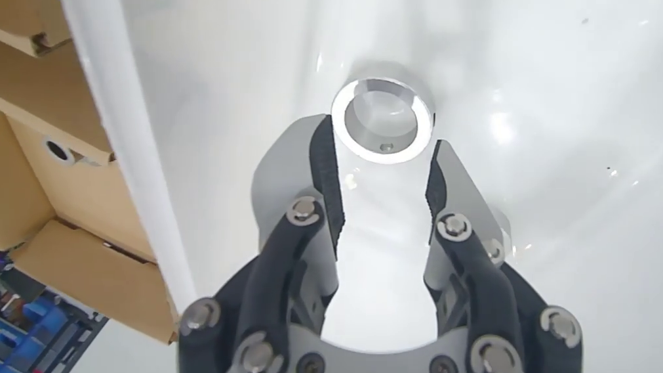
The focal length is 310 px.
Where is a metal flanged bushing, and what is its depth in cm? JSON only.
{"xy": [382, 113], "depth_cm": 16.5}
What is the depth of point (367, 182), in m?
0.198
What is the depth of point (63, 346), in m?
3.780
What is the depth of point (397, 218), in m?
0.213
